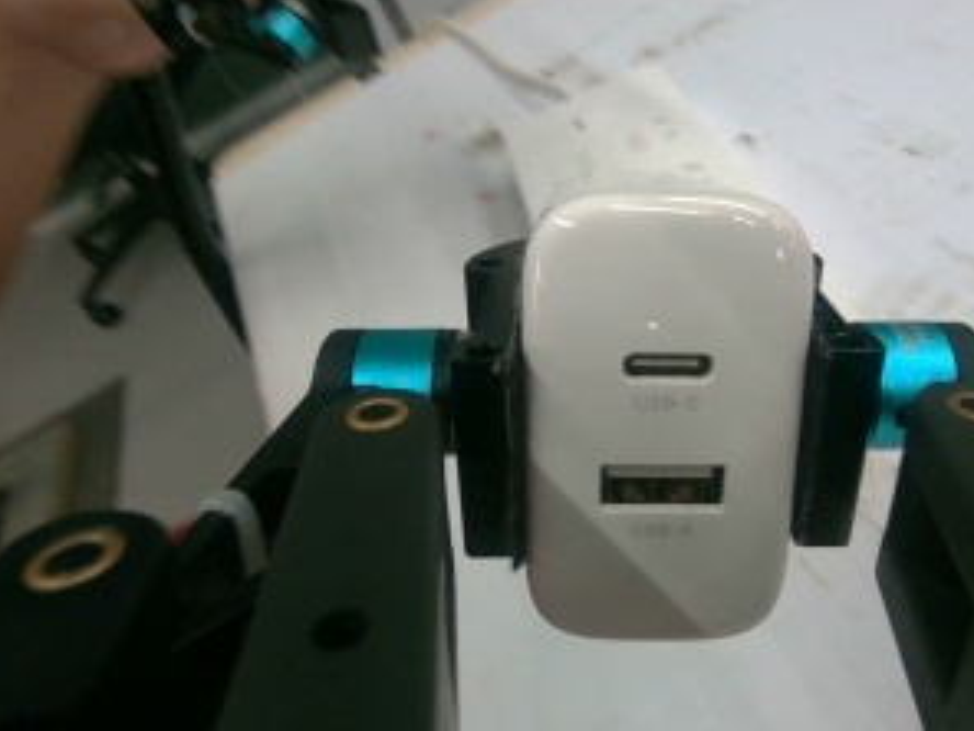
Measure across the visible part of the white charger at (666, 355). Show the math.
Physical size ~ 3.4 cm
Edges: (525, 362), (804, 349)
Size in pixels = sqrt((804 - 525)**2 + (362 - 349)**2) = 279 px
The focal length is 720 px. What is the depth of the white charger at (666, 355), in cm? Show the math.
Depth = focal length * physical size / size in pixels = 720 * 3.4 / 279 = 8.8 cm
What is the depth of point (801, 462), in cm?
9.2
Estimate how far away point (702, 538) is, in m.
0.091
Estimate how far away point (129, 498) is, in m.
1.541
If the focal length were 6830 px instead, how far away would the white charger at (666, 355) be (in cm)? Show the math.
Depth = focal length * physical size / size in pixels = 6830 * 3.4 / 279 = 83.2 cm
